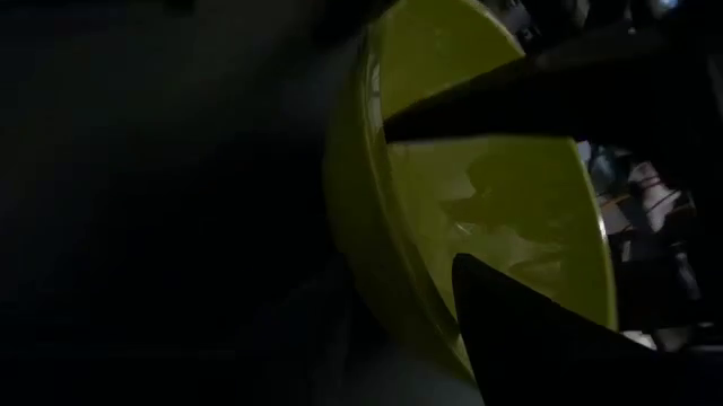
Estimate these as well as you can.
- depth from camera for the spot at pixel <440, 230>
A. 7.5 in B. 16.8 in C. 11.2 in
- A.
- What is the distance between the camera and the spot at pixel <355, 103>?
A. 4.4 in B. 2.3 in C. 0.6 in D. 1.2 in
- A.
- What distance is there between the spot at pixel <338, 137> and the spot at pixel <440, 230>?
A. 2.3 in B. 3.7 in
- B.
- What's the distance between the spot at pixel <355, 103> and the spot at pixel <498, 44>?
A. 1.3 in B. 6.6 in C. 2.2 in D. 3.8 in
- D.
